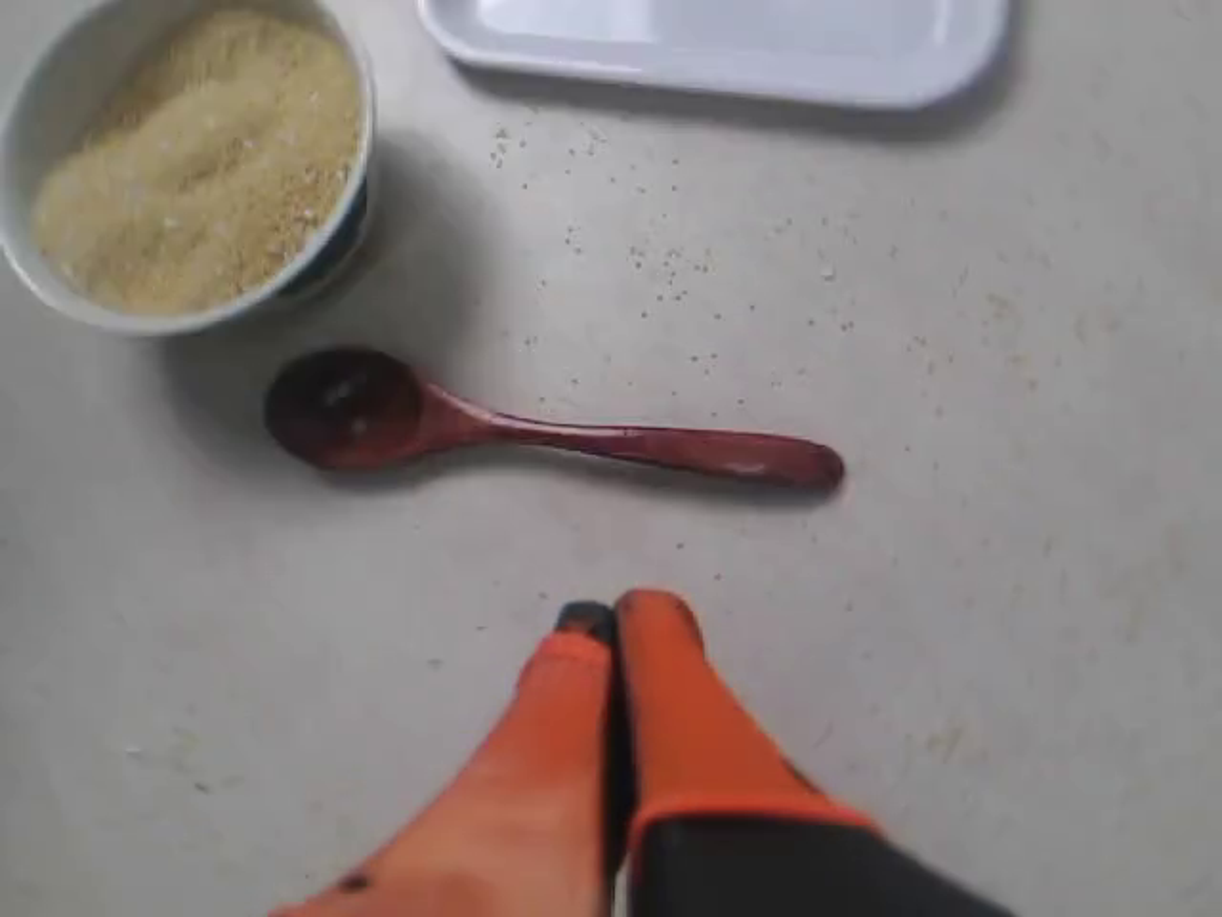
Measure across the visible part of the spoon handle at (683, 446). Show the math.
True span ≈ 10.7 cm
Opposite edges: (492, 419), (843, 469)
Span in pixels = √((843 - 492)² + (469 - 419)²) = 355 px
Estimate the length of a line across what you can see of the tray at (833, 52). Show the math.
True span ≈ 17.7 cm
Opposite edges: (449, 54), (993, 54)
Span in pixels = 993 - 449 = 544 px
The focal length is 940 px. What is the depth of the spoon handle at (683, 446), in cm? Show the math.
Distance = focal length × true span / span in pixels = 940 × 10.7 / 355 = 28.3 cm
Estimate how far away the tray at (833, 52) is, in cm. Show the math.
Distance = focal length × true span / span in pixels = 940 × 17.7 / 544 = 30.6 cm
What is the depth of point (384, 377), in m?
0.302
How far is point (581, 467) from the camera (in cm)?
29.1
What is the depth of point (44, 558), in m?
0.319
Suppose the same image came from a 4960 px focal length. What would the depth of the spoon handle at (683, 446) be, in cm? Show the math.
Distance = focal length × true span / span in pixels = 4960 × 10.7 / 355 = 149.5 cm
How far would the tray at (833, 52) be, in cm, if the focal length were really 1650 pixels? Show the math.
Distance = focal length × true span / span in pixels = 1650 × 17.7 / 544 = 53.7 cm
